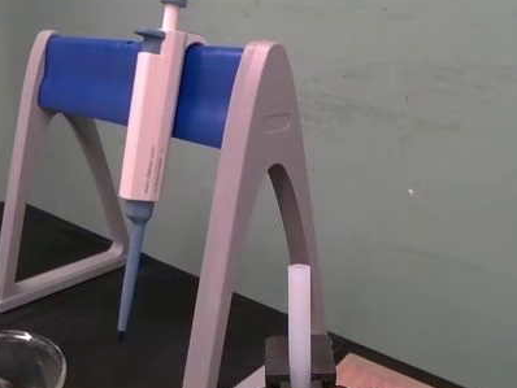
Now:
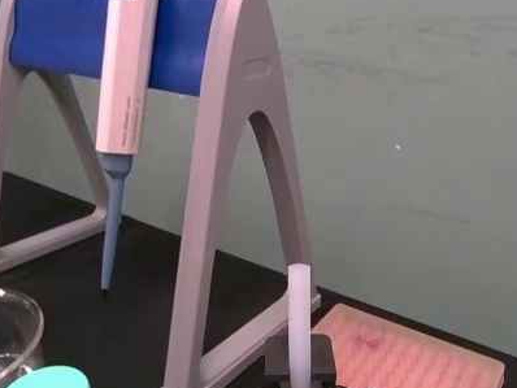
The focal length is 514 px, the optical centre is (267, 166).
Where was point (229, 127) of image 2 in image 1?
[249, 178]
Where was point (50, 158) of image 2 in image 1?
[67, 189]
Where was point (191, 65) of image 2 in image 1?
[214, 118]
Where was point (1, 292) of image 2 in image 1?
[28, 336]
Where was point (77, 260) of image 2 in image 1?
[93, 298]
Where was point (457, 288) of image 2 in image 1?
[470, 335]
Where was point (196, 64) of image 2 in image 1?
[219, 117]
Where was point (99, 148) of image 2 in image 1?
[122, 194]
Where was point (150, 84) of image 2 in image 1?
[173, 134]
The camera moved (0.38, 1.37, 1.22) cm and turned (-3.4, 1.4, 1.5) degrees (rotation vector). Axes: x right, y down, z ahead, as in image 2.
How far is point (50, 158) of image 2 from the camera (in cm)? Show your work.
In image 1: (67, 189)
Lens distortion: small
Corrected for the turn = (67, 189) rotated by (3.4, -1.4, -1.5) degrees = (53, 164)
Disparity in y = 164 - 158 = 6 px, too small to triangulate
Depth by eye: about 121.7 cm
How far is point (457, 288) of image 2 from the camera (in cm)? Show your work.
In image 1: (470, 335)
Lens distortion: small
Corrected for the turn = (470, 335) rotated by (3.4, -1.4, -1.5) degrees = (456, 295)
Disparity in y = 295 - 288 = 7 px, too small to triangulate
Depth by eye: about 70.0 cm
